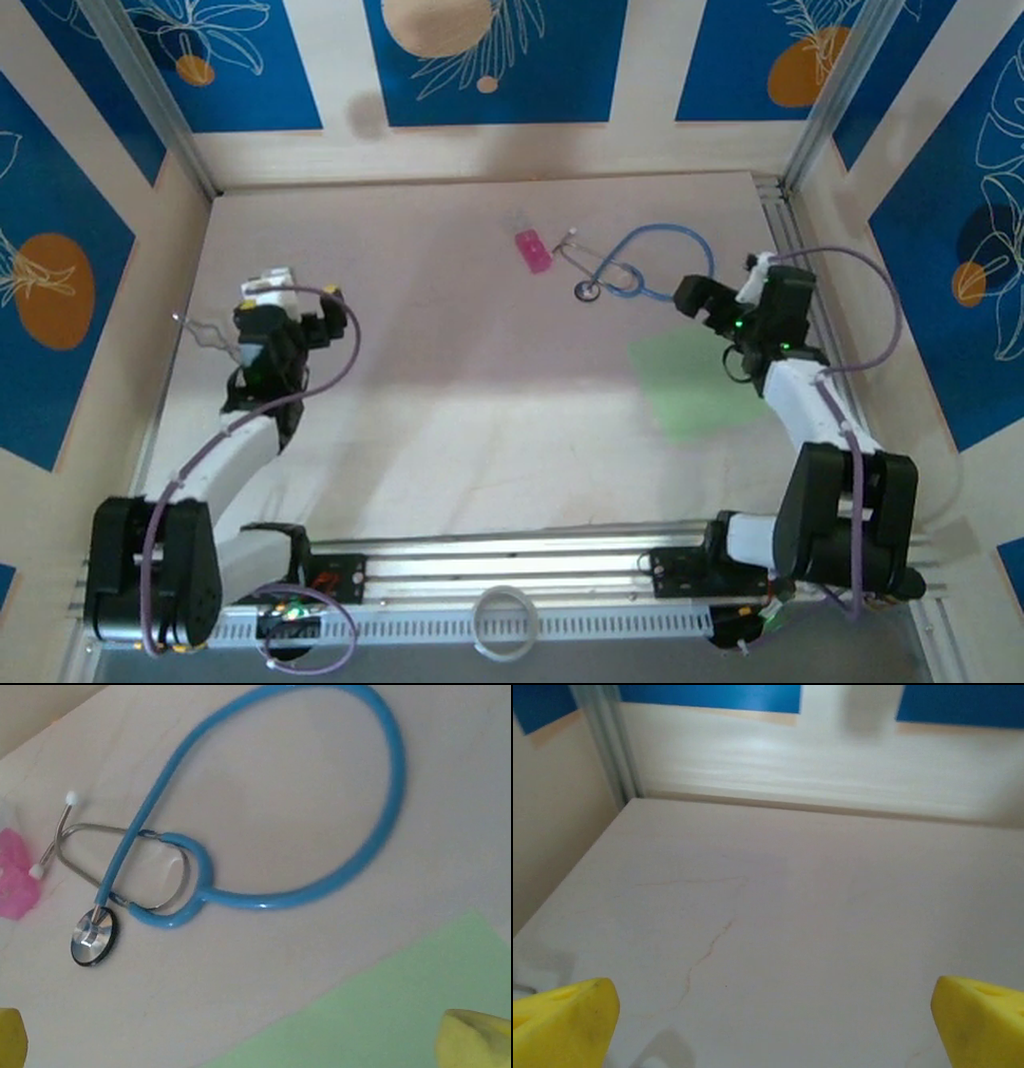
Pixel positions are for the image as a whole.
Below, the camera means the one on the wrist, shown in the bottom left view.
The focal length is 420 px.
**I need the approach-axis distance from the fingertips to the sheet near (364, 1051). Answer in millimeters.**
About 72mm.

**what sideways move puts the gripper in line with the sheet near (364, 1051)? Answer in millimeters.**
Right: 65mm.

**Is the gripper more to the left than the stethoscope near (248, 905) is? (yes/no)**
Yes.

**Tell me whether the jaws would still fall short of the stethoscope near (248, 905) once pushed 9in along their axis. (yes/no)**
No.

